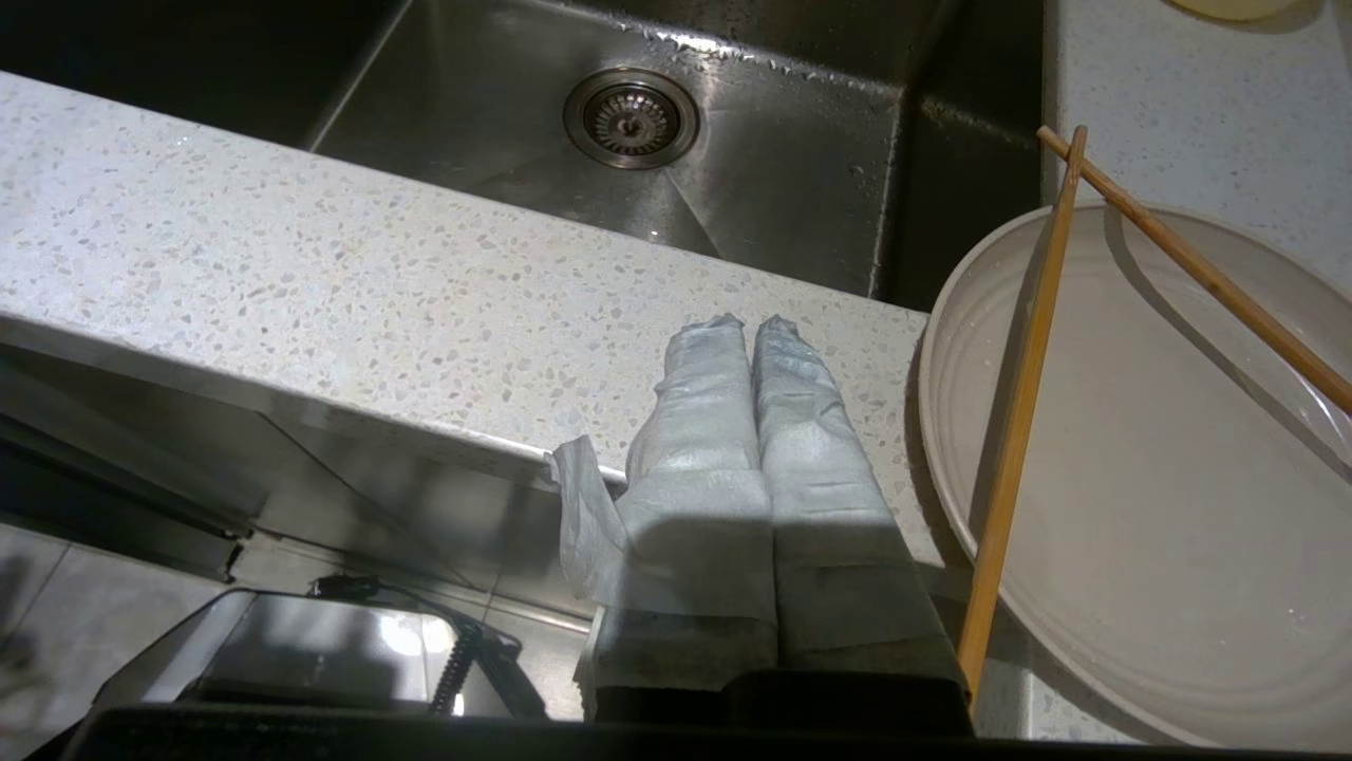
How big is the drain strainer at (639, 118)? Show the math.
Actual size ≈ 11.5 cm
Edges: (564, 118), (697, 118)
Size in pixels = 697 - 564 = 133 px
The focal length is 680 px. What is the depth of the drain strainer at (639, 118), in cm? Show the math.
Distance from the camera = focal length · actual size / size in pixels = 680 · 11.5 / 133 = 58.8 cm
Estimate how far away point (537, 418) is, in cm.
22.2
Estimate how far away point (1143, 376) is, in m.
0.252
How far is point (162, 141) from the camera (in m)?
0.258
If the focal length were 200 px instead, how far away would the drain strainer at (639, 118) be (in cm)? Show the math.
Distance from the camera = focal length · actual size / size in pixels = 200 · 11.5 / 133 = 17.3 cm
